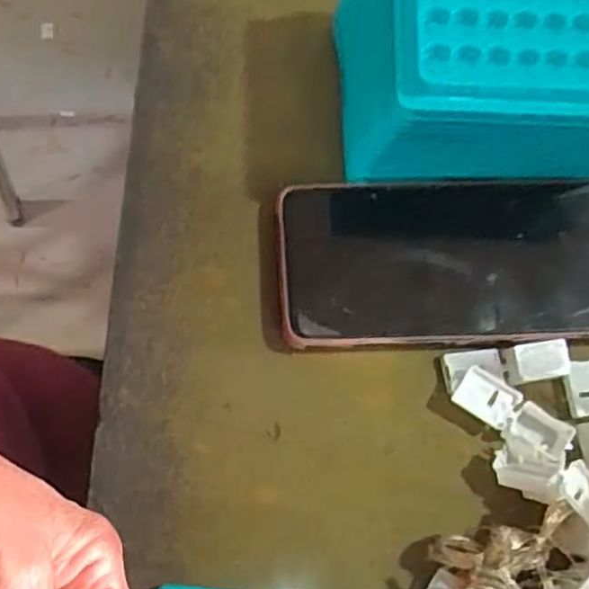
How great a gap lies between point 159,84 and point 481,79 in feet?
0.493

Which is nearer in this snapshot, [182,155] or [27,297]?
[182,155]

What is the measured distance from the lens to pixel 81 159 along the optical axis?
3.599 ft

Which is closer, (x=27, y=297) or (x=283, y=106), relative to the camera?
(x=283, y=106)

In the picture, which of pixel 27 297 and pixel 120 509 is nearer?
pixel 120 509

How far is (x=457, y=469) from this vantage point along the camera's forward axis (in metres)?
0.328

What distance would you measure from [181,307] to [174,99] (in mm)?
107

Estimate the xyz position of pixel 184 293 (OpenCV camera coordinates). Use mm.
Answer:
(-52, 0, 332)

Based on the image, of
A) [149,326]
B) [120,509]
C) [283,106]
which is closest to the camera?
[120,509]

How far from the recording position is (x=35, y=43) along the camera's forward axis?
115.5 cm

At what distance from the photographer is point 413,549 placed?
0.314 meters

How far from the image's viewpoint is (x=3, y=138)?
1.076 meters

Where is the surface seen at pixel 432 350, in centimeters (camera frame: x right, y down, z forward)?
(6.3, 2.8, 34.4)

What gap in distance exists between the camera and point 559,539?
1.016 ft

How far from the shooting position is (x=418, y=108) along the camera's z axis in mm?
305

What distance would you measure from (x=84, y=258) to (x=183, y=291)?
2.510ft

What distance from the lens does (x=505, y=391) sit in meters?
0.337

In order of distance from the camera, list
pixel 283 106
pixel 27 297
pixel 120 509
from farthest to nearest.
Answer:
pixel 27 297
pixel 283 106
pixel 120 509

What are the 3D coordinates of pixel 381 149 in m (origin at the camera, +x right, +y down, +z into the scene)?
(0.035, -0.059, 0.330)

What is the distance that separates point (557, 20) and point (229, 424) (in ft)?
0.681

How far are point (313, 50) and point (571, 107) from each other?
12.9 cm

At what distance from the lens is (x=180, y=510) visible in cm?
29.9
